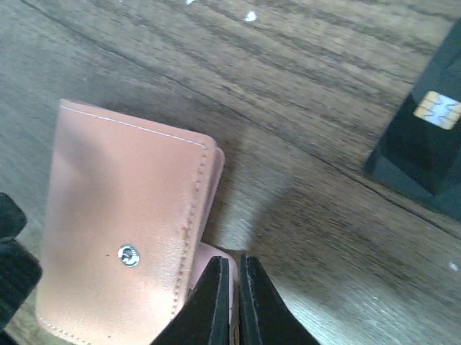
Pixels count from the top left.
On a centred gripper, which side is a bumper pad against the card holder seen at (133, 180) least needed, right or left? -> Right
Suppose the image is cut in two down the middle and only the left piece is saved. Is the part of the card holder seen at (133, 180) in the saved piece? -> Yes
